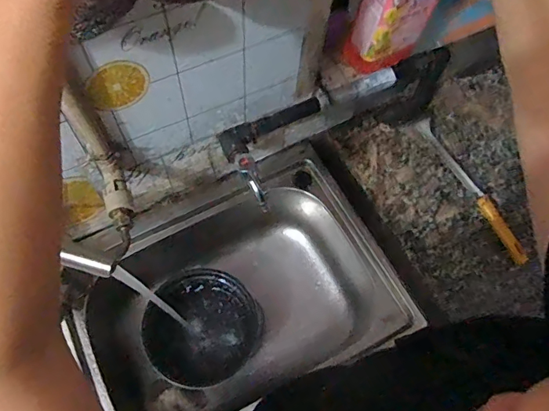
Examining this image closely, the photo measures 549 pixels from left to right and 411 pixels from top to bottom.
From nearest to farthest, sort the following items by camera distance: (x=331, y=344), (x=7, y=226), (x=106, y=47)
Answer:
(x=7, y=226) → (x=106, y=47) → (x=331, y=344)

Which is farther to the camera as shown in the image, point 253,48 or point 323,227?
point 323,227

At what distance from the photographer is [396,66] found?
0.820m

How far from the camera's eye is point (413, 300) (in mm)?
708

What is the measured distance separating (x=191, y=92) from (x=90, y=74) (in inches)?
5.56

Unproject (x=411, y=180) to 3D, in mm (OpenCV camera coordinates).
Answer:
(250, -46, 803)

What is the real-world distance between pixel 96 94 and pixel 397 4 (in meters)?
0.424

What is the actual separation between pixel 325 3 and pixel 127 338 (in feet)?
2.101

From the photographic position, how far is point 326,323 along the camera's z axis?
0.827 meters

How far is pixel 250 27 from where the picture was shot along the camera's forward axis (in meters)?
0.526

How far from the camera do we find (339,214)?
2.560 ft

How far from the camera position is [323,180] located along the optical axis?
802 mm

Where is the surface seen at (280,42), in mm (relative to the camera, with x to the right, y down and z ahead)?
(8, -216, 574)

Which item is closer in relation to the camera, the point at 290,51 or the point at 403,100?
the point at 290,51

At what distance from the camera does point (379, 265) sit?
2.436ft

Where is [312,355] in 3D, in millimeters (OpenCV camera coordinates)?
(69, 277, 800)

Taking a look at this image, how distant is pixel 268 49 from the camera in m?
0.573

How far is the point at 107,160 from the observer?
0.569 metres

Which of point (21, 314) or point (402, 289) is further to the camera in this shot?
point (402, 289)

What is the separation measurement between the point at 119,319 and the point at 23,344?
60.4cm

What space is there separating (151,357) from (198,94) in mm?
464

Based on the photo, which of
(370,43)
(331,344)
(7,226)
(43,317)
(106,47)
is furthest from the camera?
(331,344)

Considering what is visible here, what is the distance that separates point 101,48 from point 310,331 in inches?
23.72
